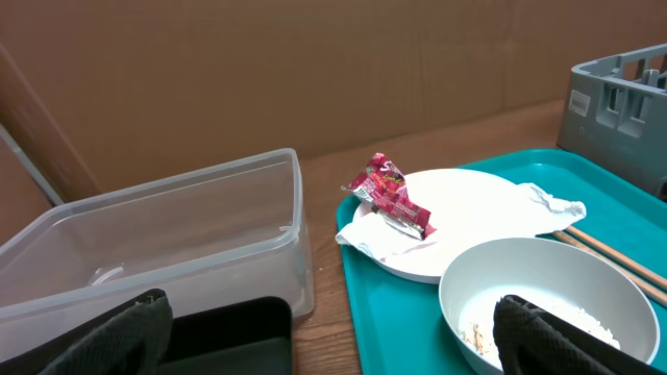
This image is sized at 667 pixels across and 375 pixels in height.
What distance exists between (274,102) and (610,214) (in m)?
0.49

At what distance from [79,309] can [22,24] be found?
0.52 metres

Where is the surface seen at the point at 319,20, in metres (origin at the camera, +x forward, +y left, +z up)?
(0.522, 0.024, 0.262)

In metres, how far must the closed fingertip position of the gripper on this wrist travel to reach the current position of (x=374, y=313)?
0.21

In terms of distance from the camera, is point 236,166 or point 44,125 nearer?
point 236,166

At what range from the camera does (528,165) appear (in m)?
0.44

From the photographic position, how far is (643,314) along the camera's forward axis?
19.7cm

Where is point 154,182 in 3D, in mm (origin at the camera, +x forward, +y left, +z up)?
(409, 218, 8)

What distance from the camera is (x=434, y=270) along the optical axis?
29.4 centimetres

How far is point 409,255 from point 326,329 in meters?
0.10

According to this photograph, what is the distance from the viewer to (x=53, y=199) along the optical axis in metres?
0.69

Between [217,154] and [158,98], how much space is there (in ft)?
0.45

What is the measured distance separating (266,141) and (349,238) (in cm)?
36.4

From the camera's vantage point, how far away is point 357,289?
0.31 meters

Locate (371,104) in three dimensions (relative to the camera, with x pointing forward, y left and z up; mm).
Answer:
(594, -65, 148)

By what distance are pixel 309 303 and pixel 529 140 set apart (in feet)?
1.36

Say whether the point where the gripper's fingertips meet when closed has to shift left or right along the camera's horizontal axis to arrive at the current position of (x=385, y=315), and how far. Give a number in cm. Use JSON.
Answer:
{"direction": "right", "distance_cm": 4.3}

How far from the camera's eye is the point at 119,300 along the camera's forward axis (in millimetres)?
257

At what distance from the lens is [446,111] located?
0.61 meters

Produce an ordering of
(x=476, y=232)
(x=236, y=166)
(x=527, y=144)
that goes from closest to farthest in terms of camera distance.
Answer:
(x=476, y=232) → (x=236, y=166) → (x=527, y=144)

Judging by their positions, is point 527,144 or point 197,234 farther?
point 527,144

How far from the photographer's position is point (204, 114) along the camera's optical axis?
596mm

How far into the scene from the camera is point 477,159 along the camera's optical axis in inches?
19.14

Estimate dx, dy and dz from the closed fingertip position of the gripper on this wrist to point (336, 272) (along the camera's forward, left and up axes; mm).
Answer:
(255, -2, -52)

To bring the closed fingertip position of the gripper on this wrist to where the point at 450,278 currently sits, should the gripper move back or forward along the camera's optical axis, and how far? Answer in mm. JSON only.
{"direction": "forward", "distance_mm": 155}

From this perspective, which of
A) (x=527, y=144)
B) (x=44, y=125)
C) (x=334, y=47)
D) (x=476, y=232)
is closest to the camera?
(x=476, y=232)

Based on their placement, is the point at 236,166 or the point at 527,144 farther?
the point at 527,144
